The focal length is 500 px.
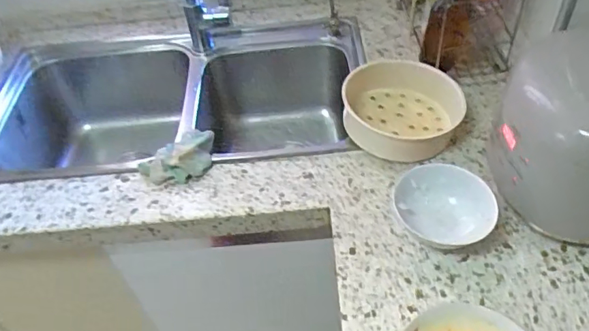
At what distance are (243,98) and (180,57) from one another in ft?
0.536

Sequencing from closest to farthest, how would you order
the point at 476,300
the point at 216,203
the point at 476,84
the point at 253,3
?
the point at 476,300 < the point at 216,203 < the point at 476,84 < the point at 253,3

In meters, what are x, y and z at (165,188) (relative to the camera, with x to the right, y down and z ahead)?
(-0.206, 0.037, 0.810)

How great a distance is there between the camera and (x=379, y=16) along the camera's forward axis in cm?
114.9

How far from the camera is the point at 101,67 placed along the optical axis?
113.5 centimetres

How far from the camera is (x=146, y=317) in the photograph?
42.06 inches

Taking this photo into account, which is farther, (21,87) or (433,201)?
(21,87)

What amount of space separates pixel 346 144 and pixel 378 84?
0.461 feet

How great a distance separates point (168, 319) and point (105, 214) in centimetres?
39.2

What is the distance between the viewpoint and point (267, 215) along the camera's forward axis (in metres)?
0.772

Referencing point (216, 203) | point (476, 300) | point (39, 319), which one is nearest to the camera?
point (476, 300)

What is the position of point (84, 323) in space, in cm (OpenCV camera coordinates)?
(-43.8, 32.9, 105.3)

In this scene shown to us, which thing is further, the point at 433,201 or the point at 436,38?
the point at 436,38

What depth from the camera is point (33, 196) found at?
82.0 centimetres

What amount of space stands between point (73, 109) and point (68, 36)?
0.165 m

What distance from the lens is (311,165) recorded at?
0.820m

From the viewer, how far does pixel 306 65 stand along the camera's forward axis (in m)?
1.105

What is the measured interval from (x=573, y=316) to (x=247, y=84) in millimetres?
770

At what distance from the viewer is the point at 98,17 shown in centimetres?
111.5

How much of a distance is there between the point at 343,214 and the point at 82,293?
0.580 meters

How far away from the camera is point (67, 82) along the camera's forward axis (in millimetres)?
1135

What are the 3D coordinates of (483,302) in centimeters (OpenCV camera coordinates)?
(23.9, 17.4, 63.8)
